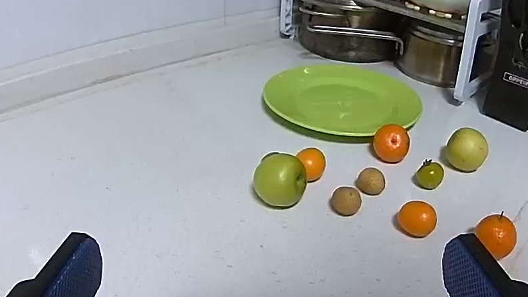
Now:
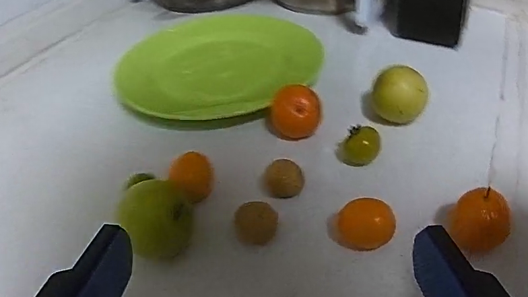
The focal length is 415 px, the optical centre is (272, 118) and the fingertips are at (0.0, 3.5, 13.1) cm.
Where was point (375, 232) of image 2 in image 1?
[421, 224]
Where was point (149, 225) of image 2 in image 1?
[277, 180]
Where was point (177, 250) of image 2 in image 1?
[290, 203]
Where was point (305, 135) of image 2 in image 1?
[393, 160]
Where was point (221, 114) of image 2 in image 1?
[337, 131]
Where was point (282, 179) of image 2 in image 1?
[370, 179]
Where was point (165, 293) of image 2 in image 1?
[275, 227]
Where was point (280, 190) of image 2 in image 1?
[367, 187]
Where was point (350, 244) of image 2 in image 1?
[404, 230]
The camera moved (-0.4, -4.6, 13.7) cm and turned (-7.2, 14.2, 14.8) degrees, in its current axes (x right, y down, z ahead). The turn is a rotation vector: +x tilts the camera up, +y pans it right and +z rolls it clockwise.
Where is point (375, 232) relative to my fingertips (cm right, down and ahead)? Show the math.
Same point in image 1: (421, 224)
Lens distortion: large, but it mostly cancels out here
With the camera's turn undone = (421, 224) rotated by (7.2, -14.2, -14.8) degrees = (325, 140)
Shift in y = 140 - 232 = -92 px
Pixels from centre = 140 - 118 = 22 px
Depth = (focal length × move down - pixels from centre × move ahead) / shift = (415 × (-4.6) - 22 × 13.7) / (-92) = (-1909 - 301.4) / (-92) = -2210.4 / (-92) = 24.0 cm
Right of the camera ≈ 6.3 cm
Down from the camera ≈ 6.9 cm
Offset = (right, down, depth) - fingertips = (6.3, 6.9, 24.0) - (0.0, 3.5, 13.1) = (6.3, 3.4, 10.9) cm
Between the fingers? no
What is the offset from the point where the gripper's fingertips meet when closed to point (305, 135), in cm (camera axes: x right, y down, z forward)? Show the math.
Same point in image 1: (393, 160)
Lens distortion: small
With the camera's turn undone = (393, 160) rotated by (7.2, -14.2, -14.8) degrees = (288, 89)
Shift in y = 89 - 135 = -46 px
Pixels from centre = 89 - 118 = -29 px
Depth = (focal length × move down - pixels from centre × move ahead) / shift = (415 × (-4.6) - (-29) × 13.7) / (-46) = (-1909 - (-397.3)) / (-46) = -1511.7 / (-46) = 32.9 cm
Right of the camera = (x - centre x) × depth / focal length = (305 - 272) × 32.9 / 415 = 2.6 cm
Down from the camera = (y - centre y) × depth / focal length = (135 - 118) × 32.9 / 415 = 1.3 cm
Offset = (right, down, depth) - fingertips = (2.6, 1.3, 32.9) - (0.0, 3.5, 13.1) = (2.6, -2.2, 19.8) cm
Between the fingers? no
